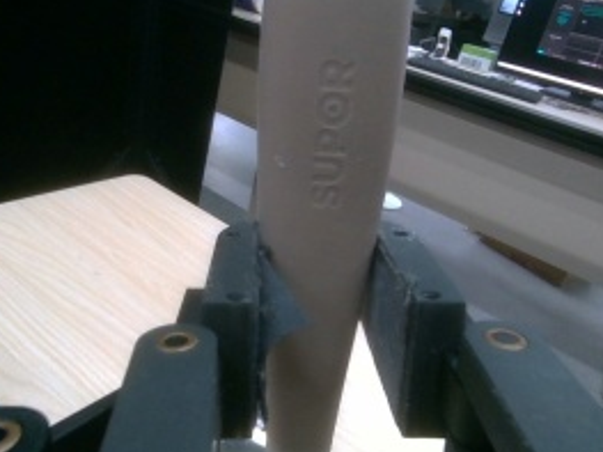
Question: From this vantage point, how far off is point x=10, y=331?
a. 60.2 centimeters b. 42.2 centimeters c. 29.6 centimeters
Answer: b

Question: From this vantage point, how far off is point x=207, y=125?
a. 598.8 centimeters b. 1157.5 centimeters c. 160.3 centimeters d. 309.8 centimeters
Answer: c

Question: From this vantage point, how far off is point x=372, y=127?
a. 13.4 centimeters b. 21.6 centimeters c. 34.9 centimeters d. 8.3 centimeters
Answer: d

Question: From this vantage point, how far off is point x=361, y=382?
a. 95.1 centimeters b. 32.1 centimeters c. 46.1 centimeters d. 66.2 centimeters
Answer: c

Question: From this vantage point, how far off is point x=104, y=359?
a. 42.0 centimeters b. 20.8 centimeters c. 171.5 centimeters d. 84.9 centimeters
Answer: a

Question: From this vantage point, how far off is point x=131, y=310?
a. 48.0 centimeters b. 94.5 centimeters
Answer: a

